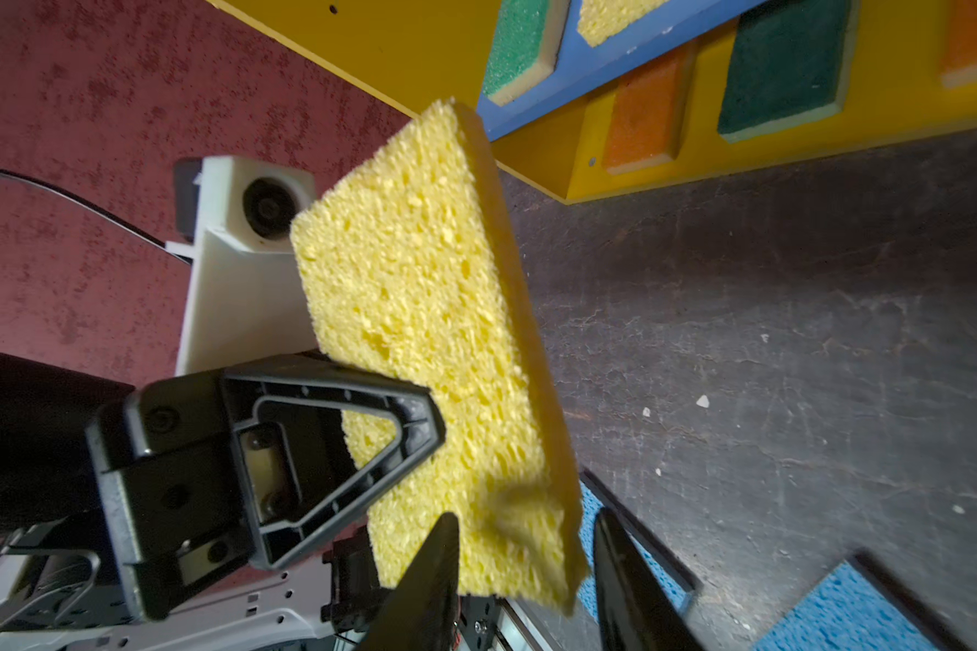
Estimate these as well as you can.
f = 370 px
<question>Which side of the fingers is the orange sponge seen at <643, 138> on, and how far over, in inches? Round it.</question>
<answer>My estimate is 4 in right.</answer>
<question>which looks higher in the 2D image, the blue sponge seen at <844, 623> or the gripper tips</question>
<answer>In the 2D image, the gripper tips appear higher than the blue sponge seen at <844, 623>.</answer>
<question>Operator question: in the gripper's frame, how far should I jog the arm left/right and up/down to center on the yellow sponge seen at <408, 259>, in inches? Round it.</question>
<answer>Move 1 in left and 2 in up.</answer>
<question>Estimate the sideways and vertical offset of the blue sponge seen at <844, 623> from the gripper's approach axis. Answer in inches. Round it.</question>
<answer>Move the gripper 6 in right and 5 in down.</answer>
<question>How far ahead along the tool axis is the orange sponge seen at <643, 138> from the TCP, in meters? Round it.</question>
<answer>Roughly 0.30 m.</answer>
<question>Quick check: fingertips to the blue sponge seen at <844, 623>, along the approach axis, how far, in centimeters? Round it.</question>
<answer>Looks like 4 cm.</answer>
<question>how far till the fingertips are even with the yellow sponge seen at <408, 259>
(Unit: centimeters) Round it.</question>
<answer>4 cm.</answer>
